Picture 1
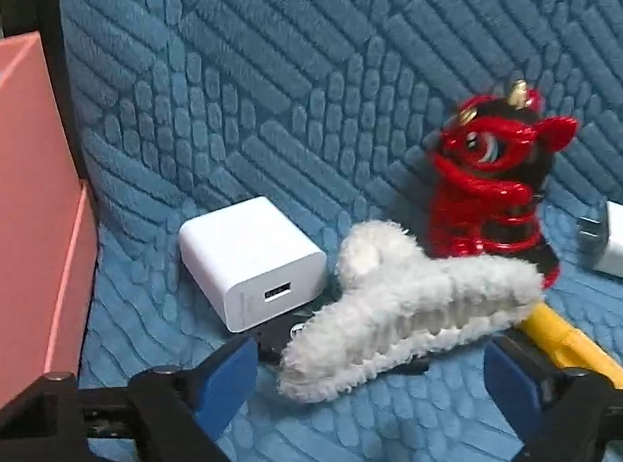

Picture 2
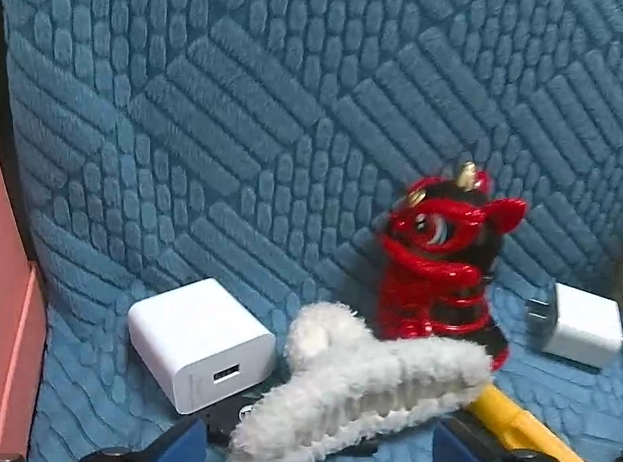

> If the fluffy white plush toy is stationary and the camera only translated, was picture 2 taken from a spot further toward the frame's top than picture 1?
yes
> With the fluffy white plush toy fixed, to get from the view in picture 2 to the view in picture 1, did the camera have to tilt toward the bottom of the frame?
yes
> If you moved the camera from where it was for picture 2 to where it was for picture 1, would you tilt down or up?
down
